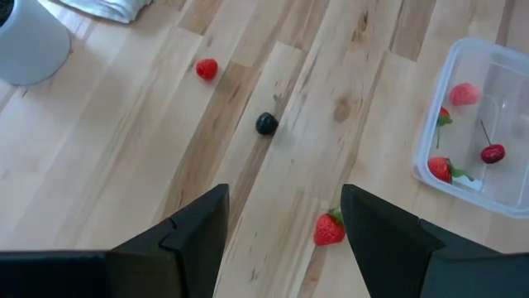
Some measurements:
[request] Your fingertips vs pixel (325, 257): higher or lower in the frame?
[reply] higher
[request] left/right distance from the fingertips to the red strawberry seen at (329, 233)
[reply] 0.053 m to the right
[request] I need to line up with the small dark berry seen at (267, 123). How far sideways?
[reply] 0.010 m to the left
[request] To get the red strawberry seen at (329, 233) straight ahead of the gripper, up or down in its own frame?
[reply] down
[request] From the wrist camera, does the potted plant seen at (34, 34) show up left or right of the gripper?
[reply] left
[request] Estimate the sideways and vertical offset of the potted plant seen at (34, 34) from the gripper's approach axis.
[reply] 0.262 m to the left; 0.076 m up
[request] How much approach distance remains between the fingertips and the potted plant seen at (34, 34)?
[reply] about 0.216 m
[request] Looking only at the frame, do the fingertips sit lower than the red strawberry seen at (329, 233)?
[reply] no
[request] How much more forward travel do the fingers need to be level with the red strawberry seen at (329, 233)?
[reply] about 0.129 m
